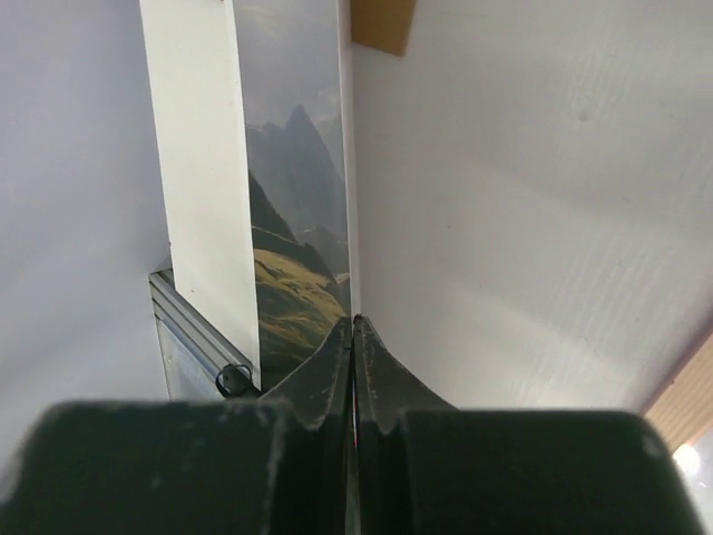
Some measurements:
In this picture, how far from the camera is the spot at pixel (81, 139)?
About 505 mm.
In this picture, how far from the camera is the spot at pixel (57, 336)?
About 580 mm.
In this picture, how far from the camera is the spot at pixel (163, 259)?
About 648 mm.
